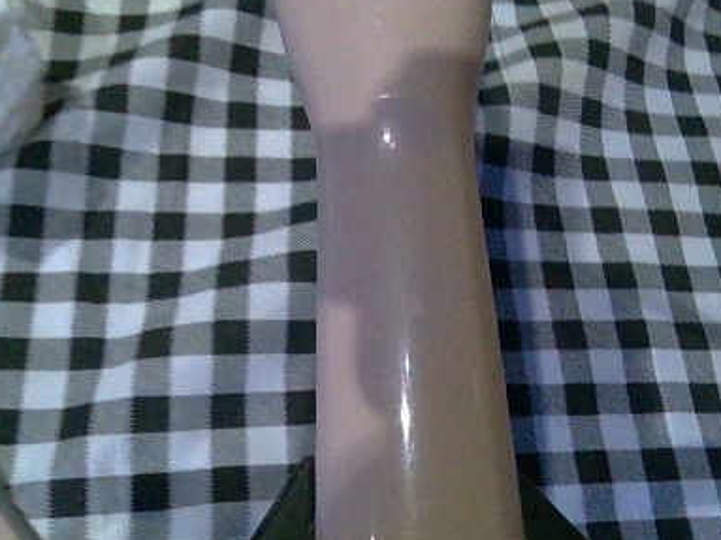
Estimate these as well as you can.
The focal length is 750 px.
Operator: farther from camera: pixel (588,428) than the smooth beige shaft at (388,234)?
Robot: Yes
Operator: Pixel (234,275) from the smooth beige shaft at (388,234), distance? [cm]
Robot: 12.4 cm
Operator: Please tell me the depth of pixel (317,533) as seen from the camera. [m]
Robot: 0.083 m
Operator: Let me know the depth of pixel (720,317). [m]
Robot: 0.240 m
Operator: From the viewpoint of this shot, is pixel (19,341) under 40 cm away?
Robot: Yes
